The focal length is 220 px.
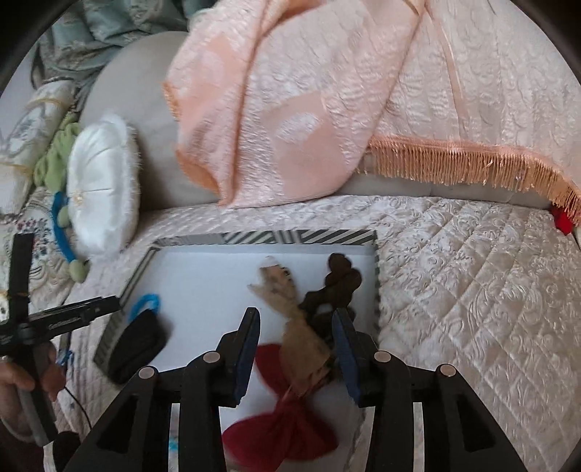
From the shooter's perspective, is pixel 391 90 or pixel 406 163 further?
pixel 406 163

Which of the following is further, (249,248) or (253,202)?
(253,202)

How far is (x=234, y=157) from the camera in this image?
12.45 inches

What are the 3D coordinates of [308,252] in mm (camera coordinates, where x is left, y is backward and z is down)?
(-17, -249, -6)

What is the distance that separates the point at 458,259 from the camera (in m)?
0.191

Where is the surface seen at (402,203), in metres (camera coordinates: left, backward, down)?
(-0.148, -0.270, -0.074)

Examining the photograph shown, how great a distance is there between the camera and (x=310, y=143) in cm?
25.1

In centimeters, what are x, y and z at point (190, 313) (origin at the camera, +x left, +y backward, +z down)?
(12.3, -24.3, 6.7)

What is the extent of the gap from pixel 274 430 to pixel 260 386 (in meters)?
0.051

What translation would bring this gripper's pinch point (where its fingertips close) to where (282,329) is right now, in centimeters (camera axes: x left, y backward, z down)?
(1.1, -7.1, 3.0)

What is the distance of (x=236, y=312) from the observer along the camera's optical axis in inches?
8.96

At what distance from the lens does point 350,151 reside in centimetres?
23.5

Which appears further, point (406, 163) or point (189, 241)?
point (189, 241)

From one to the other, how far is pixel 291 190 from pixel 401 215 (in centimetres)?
15.8

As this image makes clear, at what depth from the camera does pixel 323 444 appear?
11.2 centimetres

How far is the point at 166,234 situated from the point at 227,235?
0.227 meters

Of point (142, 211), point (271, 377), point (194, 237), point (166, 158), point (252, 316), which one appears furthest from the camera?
point (142, 211)

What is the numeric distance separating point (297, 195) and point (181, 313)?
0.739 feet

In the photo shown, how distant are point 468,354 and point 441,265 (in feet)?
0.317

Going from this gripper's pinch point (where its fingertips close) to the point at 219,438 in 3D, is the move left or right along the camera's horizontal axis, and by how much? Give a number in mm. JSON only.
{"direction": "left", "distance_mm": 22}

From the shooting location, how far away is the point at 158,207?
52.3cm

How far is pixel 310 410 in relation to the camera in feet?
0.463

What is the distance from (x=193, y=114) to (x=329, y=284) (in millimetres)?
313

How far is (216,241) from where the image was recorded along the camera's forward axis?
0.279 m

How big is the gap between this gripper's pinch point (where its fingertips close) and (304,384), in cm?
5.4

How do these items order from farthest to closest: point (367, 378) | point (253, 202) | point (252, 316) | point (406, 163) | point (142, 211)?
point (142, 211)
point (253, 202)
point (406, 163)
point (252, 316)
point (367, 378)

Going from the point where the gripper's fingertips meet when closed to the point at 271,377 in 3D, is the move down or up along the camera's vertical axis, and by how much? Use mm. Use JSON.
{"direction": "down", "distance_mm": 56}
